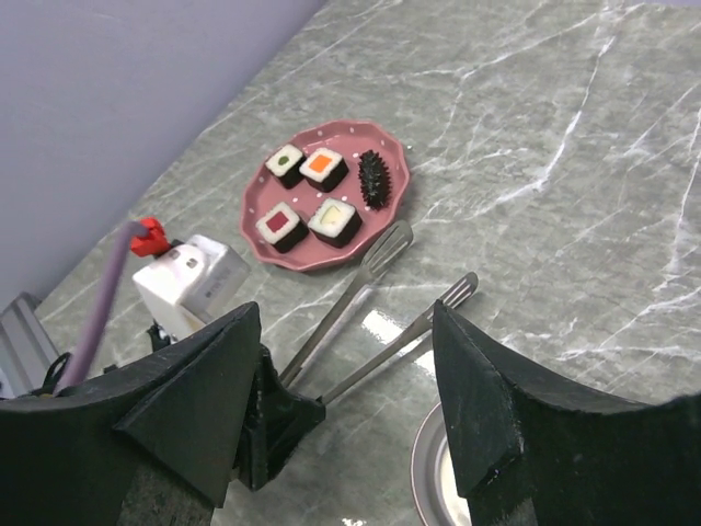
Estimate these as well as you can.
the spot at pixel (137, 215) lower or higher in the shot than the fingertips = higher
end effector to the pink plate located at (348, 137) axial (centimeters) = 35.3
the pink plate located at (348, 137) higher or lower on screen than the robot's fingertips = higher
